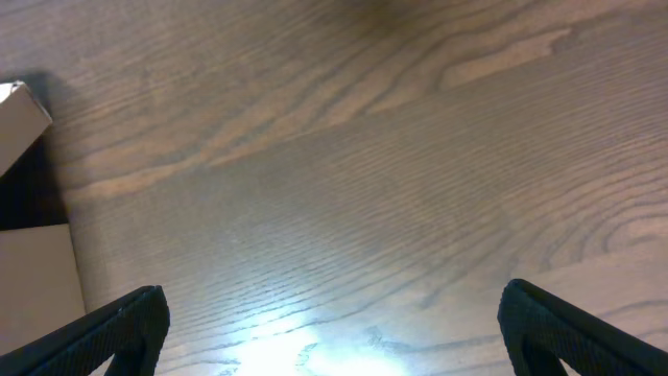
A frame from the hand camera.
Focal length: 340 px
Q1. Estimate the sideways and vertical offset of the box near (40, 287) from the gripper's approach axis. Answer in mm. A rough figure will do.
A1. Go 239 millimeters to the left and 118 millimeters down.

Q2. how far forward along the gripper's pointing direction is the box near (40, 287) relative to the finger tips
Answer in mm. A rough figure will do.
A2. The box near (40, 287) is 142 millimeters ahead.

